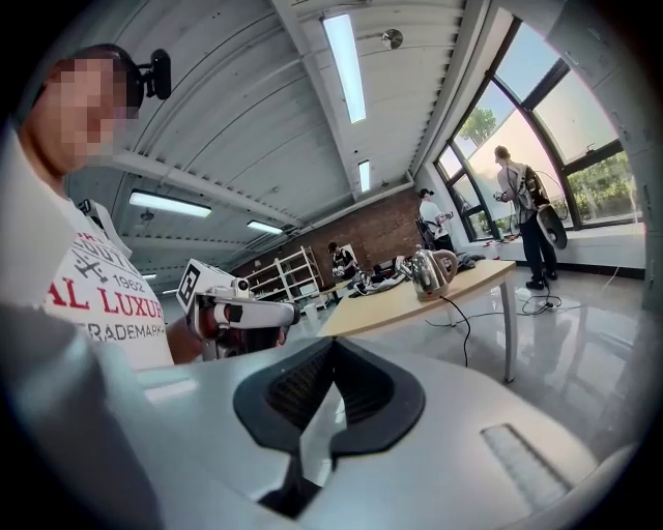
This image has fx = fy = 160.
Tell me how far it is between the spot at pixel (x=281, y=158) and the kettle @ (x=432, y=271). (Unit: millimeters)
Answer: Around 2542 millimeters.
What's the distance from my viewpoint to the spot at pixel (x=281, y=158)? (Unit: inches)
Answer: Around 82.3 inches.
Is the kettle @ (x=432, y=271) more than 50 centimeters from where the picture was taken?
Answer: Yep.
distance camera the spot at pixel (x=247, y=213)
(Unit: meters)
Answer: Around 3.213 meters.
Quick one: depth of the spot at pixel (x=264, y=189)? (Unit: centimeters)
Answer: Around 268.3 centimeters.
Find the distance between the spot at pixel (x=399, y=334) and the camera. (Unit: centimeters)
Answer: Around 172.3 centimeters.
